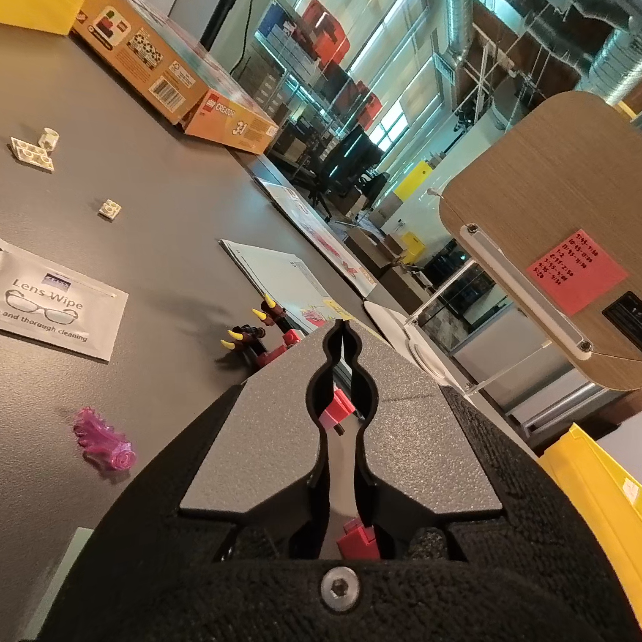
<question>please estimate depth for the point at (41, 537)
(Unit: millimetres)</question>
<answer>approximately 101mm</answer>
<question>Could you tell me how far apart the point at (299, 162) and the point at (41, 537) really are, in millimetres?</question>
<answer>approximately 4902mm</answer>
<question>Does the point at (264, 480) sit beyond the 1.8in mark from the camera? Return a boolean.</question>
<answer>true</answer>
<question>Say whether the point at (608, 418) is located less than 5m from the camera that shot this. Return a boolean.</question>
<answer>true</answer>
